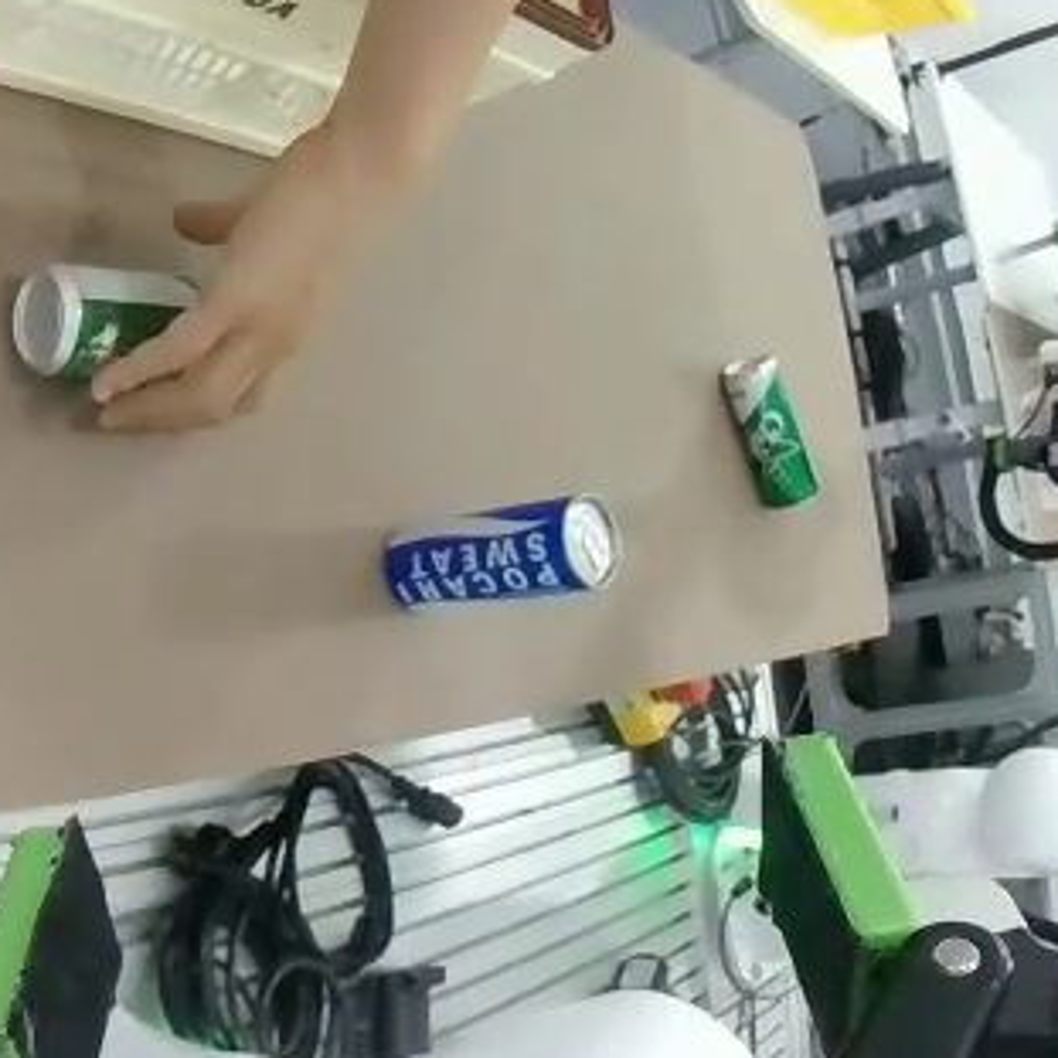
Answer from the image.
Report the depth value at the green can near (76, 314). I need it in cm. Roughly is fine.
53 cm
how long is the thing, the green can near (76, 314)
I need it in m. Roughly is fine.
0.07 m
